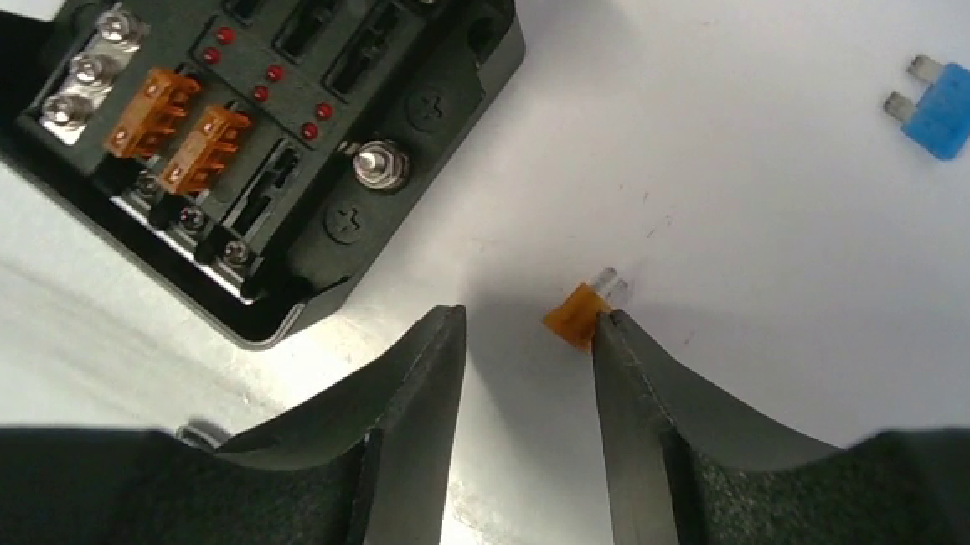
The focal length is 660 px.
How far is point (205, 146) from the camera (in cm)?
12.3
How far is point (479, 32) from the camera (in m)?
0.14
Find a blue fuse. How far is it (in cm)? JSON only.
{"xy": [959, 99], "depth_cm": 14.3}
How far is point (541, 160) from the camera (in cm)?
15.3
